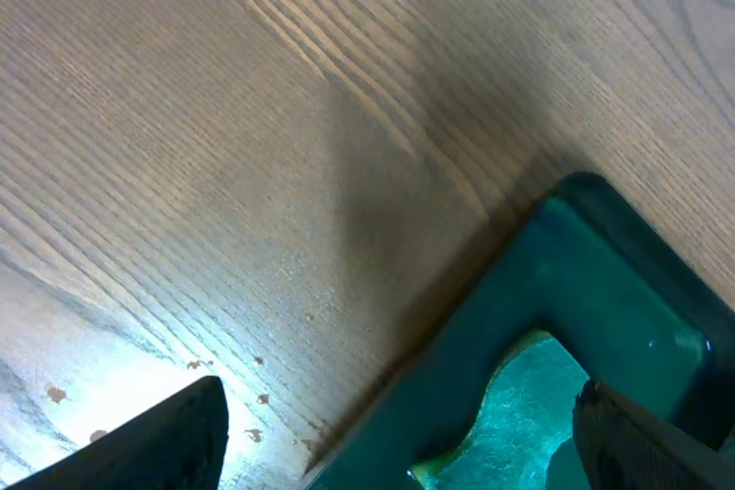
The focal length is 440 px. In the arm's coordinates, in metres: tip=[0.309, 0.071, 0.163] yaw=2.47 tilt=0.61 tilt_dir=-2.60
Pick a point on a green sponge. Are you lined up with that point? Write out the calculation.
Green sponge: at (515, 453)
Spot straight below the gripper: (329, 332)
Offset right in the image ≈ 0.104 m
Offset up in the image ≈ -0.067 m
Image right, in the arm's axes = (cos(yaw), sin(yaw)) = (cos(2.47), sin(2.47)) = (-0.783, 0.622)
Image up, in the arm's axes = (-sin(yaw), cos(yaw)) = (-0.622, -0.783)
Move = offset right * image right + offset up * image up = 0.104 * (-0.783, 0.622) + (-0.067) * (-0.622, -0.783) = (-0.040, 0.117) m
Target = tip + move = (0.309, 0.071) + (-0.040, 0.117) = (0.269, 0.188) m
Length of the move = sqrt((-0.040)^2 + 0.117^2) = 0.124 m
Lined up (within 0.02 m)? 0.124 >= 0.02, so no
